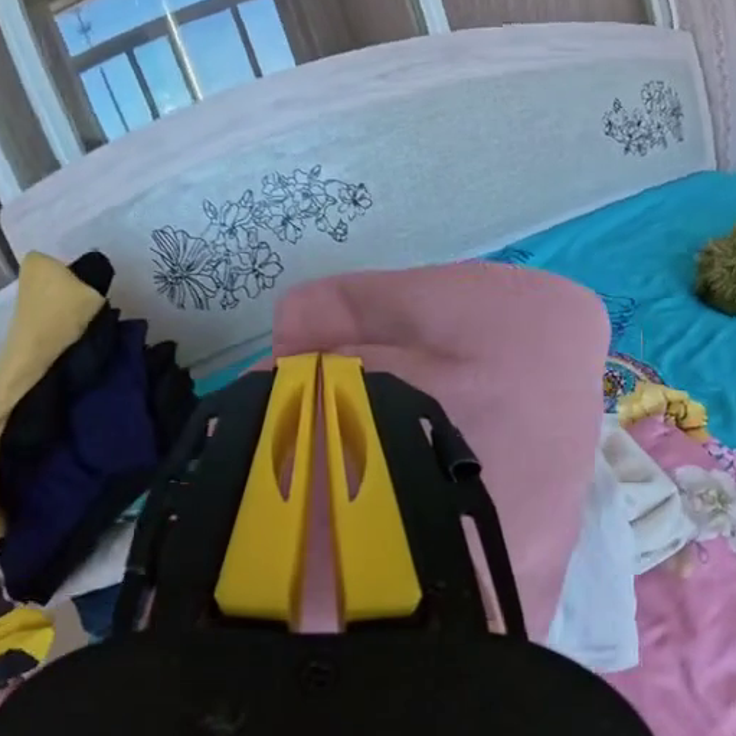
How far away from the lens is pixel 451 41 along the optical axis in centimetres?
60.4

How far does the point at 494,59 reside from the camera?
63.5cm

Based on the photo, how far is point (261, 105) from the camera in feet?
1.882

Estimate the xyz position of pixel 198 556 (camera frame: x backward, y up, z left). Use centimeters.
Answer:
(-6.2, -3.4, 2.9)

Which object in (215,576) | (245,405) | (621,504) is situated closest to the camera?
(215,576)

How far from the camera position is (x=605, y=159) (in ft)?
2.577

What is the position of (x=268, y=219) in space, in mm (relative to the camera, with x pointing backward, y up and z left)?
(-652, 256, 167)

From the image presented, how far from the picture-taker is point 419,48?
0.598 m

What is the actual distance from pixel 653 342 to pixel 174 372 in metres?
0.642

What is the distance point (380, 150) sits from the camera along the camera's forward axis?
0.660m

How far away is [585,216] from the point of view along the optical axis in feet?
2.658

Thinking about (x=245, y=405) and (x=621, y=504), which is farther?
(x=621, y=504)

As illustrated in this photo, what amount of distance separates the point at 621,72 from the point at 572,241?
0.466m

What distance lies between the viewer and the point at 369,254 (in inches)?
28.88

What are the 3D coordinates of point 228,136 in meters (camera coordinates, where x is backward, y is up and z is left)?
(-0.578, 0.387, 0.223)

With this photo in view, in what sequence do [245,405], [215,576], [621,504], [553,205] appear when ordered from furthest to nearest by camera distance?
[553,205]
[621,504]
[245,405]
[215,576]

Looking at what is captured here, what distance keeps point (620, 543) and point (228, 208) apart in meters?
0.692

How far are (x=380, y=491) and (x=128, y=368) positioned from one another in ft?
1.065

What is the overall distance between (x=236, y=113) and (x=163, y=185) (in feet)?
0.570

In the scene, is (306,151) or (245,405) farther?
(306,151)

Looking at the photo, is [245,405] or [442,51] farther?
[442,51]

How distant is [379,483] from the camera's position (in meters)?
0.081

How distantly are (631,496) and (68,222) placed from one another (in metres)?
0.851
